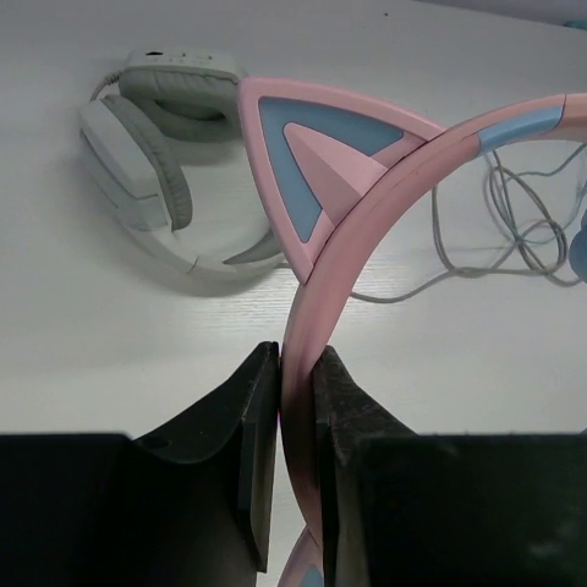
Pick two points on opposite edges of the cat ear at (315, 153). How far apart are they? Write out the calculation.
Actual size ≈ 4.0 cm
Endpoints: (240, 84), (362, 196)
Size in the image = √((362 − 240)² + (196 − 84)²) = 166 px
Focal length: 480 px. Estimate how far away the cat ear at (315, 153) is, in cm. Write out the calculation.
Depth = focal length × actual size ÷ size in the image = 480 × 4.0 ÷ 166 = 11.6 cm
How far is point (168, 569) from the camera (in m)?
0.052
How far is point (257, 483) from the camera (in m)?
0.094
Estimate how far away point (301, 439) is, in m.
0.127
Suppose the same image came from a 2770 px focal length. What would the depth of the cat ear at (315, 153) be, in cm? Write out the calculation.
Depth = focal length × actual size ÷ size in the image = 2770 × 4.0 ÷ 166 = 66.7 cm
